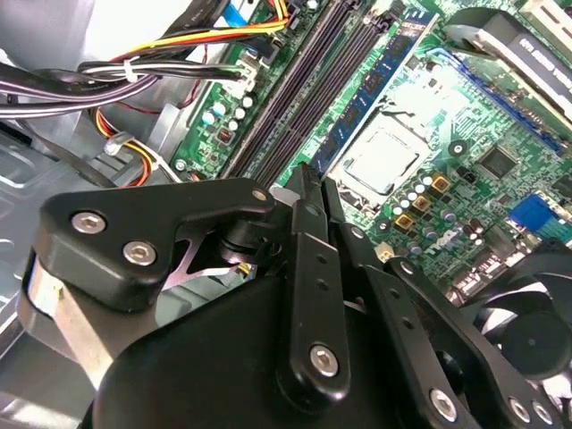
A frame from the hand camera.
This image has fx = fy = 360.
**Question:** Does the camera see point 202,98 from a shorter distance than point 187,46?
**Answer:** No.

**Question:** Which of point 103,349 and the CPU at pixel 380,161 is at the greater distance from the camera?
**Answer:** CPU at pixel 380,161

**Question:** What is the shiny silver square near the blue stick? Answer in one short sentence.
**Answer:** It is a computer processor.

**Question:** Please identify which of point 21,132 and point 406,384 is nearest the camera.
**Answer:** point 406,384

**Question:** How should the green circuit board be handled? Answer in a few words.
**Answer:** Gently, by its edges

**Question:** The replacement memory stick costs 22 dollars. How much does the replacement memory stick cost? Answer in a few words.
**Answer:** 22 dollars

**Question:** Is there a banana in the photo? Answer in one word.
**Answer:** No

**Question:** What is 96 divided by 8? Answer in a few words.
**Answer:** It is 12

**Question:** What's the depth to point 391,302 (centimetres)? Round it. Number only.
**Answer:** 9

